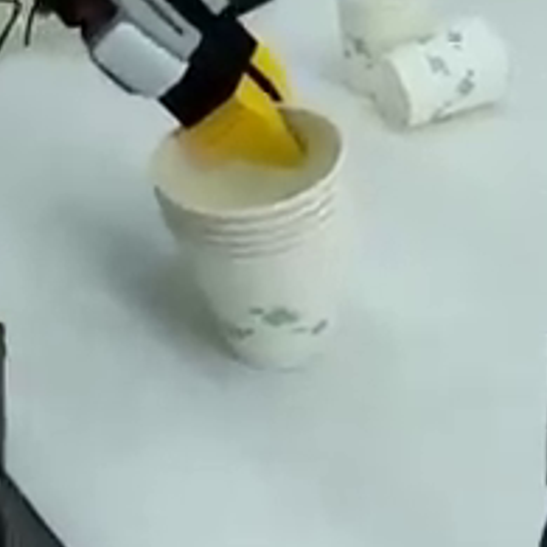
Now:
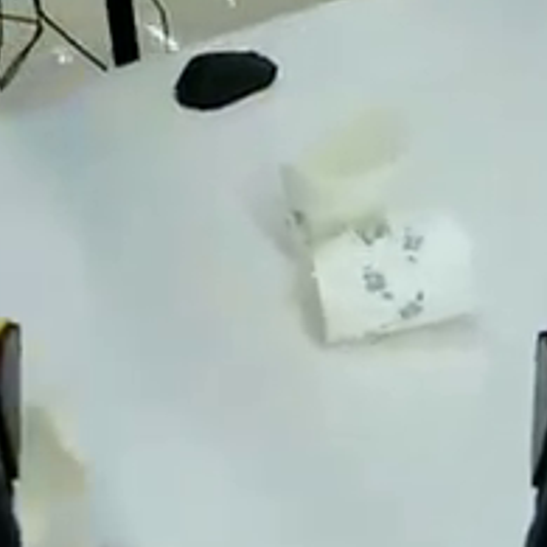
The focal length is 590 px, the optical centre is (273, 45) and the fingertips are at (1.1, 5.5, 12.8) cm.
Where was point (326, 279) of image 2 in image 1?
[401, 66]
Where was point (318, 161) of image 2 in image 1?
out of view
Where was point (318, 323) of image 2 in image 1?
[398, 113]
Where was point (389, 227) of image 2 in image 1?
[434, 33]
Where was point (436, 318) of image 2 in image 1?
[483, 99]
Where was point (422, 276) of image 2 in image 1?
[468, 59]
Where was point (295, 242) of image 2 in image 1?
[358, 73]
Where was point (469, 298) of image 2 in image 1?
[505, 84]
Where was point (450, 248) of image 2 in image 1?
[483, 37]
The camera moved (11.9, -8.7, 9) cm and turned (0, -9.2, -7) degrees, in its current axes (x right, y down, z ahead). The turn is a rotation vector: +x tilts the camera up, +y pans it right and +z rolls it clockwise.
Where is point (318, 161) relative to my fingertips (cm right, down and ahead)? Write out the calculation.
Match in image 1: out of view, so can't triangulate
Depth ≈ 32.2 cm
Right of the camera = (x − centre x) × depth ÷ focal length = (318 − 273) × 32.2 ÷ 590 = 2.5 cm
Down from the camera = (y − centre y) × depth ÷ focal length = (161 − 45) × 32.2 ÷ 590 = 6.3 cm
Offset = (right, down, depth) − fingertips = (2.5, 6.3, 32.2) − (1.1, 5.5, 12.8) = (1.4, 0.8, 19.4) cm
Would closing now pinch that exact spot? no
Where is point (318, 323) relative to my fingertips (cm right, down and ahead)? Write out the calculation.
Match in image 1: (398, 113)
Lens distortion: too large to triangulate
Depth ≈ 30.8 cm
Right of the camera ≈ 2.5 cm
Down from the camera ≈ 15.8 cm
Offset = (right, down, depth) − fingertips = (2.5, 15.8, 30.8) − (1.1, 5.5, 12.8) = (1.4, 10.3, 18.0) cm
Would closing now pinch that exact spot? no
